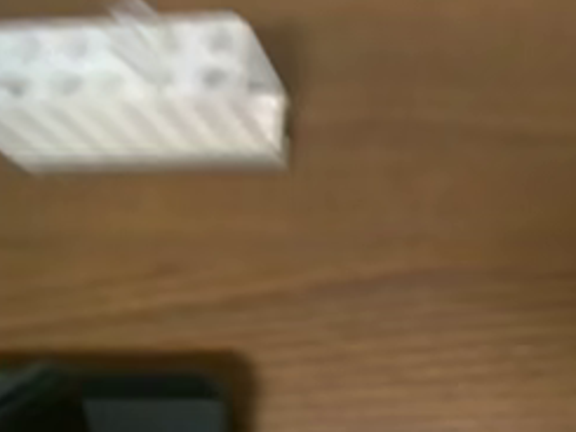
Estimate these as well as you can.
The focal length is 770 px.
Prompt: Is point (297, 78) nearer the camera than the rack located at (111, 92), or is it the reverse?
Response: the rack located at (111, 92)

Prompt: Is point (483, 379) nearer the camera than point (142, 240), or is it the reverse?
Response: point (483, 379)

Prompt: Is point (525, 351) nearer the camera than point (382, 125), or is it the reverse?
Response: point (525, 351)

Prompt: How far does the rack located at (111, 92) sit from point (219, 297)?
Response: around 13.5 centimeters

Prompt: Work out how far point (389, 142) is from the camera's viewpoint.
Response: around 49.7 centimeters

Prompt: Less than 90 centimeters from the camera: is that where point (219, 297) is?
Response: yes

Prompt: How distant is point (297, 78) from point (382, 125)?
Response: around 7.2 centimeters

